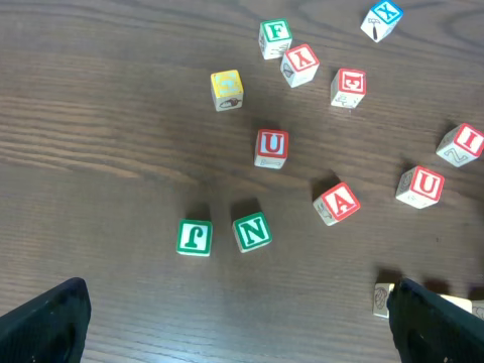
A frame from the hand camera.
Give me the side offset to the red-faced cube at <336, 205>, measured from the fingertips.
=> right: 9.7 cm
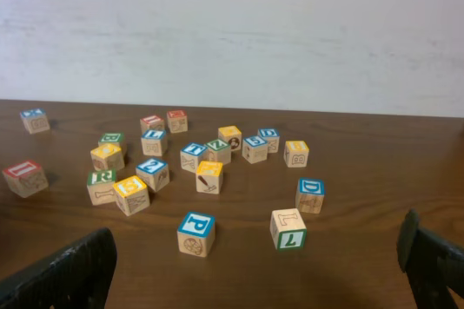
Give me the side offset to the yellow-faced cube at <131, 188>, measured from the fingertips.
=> left: 14.2 cm
